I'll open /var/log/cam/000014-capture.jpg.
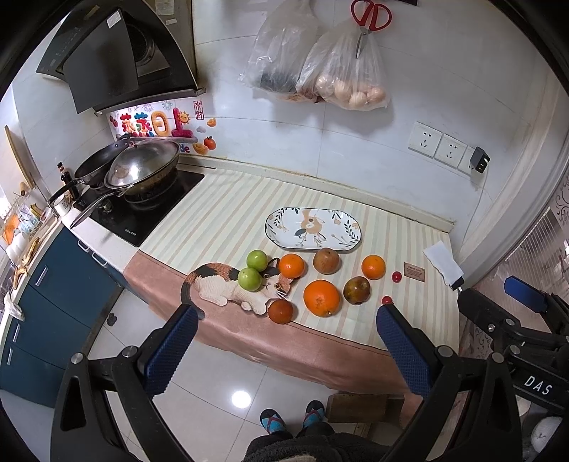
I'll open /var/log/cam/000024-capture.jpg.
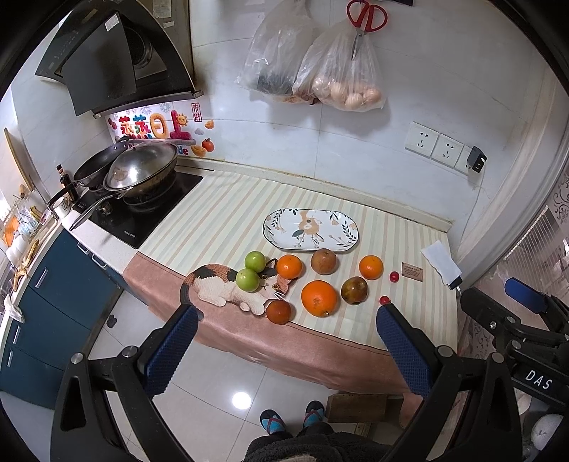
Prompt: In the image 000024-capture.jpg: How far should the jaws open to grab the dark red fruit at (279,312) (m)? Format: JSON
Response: {"estimate_m": 0.055}

